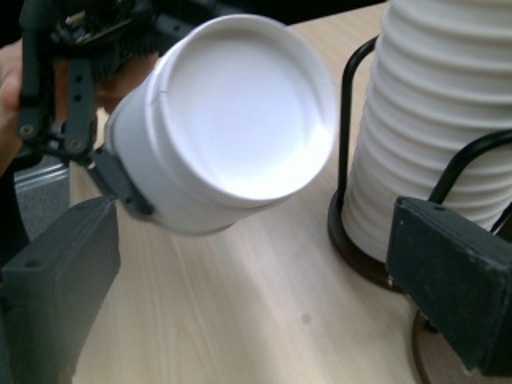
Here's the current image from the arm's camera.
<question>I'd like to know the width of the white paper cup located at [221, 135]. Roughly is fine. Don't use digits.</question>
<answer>five centimetres</answer>
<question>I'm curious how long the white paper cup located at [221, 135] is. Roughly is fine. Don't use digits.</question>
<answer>nine centimetres</answer>
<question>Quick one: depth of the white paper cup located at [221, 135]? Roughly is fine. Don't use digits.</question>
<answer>eleven centimetres</answer>
